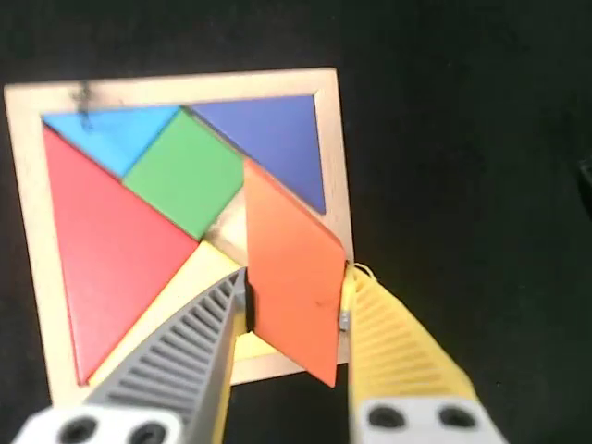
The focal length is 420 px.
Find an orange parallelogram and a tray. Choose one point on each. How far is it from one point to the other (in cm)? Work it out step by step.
Orange parallelogram: pixel (291, 241), depth ≈ 12.1 cm
Tray: pixel (186, 86), depth ≈ 16.3 cm
Offset in the image plane ≈ 7.0 cm
Depth offset = 16.3 - 12.1 = 4.2 cm
Straight-line distance = sqrt(offset in the image plane^2 + depth offset^2) = sqrt(7.0^2 + 4.2^2) = 8.2 cm
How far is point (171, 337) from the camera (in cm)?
9.6
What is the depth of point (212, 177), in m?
0.165
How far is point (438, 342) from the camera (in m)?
0.192
